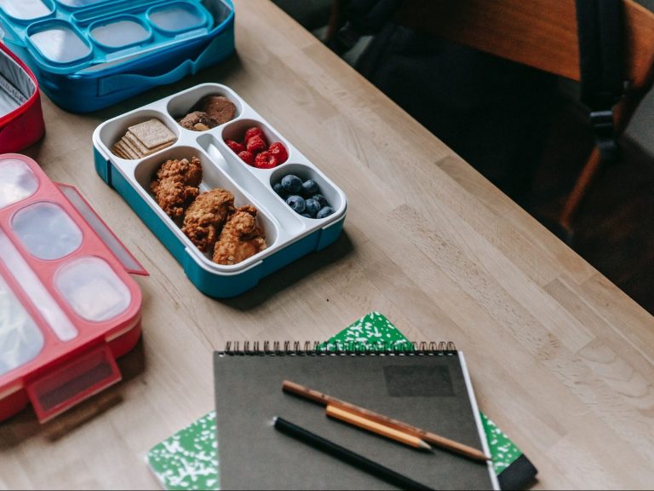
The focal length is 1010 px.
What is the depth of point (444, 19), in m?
1.196
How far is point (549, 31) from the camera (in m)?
1.110
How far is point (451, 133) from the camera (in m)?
1.296
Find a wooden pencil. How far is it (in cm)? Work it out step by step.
Position in the image: (385, 420)
Edge pixels: (282, 384), (490, 459)
Apparent size = √((490 - 282)² + (459 - 384)²) = 221 px
Physical size ≈ 18.1 cm
Distance from the camera = focal length × physical size / apparent size = 1010 × 18.1 / 221 = 82.7 cm
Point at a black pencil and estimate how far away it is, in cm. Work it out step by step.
Position in the image: (346, 455)
Edge pixels: (272, 420), (431, 488)
Apparent size = √((431 - 272)² + (488 - 420)²) = 173 px
Physical size ≈ 13.8 cm
Distance from the camera = focal length × physical size / apparent size = 1010 × 13.8 / 173 = 80.6 cm
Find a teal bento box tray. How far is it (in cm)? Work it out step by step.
Position in the image: (226, 176)
Edge pixels: (104, 123), (322, 248)
Apparent size = √((322 - 104)² + (248 - 123)²) = 251 px
Physical size ≈ 24.1 cm
Distance from the camera = focal length × physical size / apparent size = 1010 × 24.1 / 251 = 97.0 cm
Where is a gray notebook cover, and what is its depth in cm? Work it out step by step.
Position in the image: (353, 384)
Edge pixels: (217, 418), (479, 423)
Apparent size = √((479 - 217)² + (423 - 418)²) = 262 px
Physical size ≈ 21.7 cm
Distance from the camera = focal length × physical size / apparent size = 1010 × 21.7 / 262 = 83.7 cm
